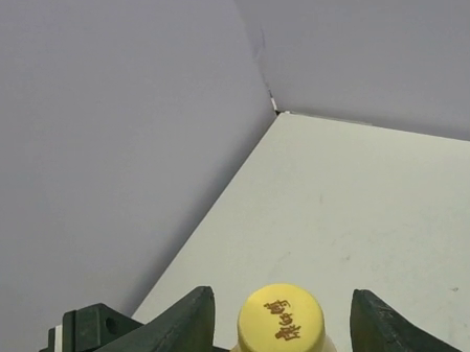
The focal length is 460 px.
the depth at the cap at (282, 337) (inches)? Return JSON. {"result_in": 5.9}
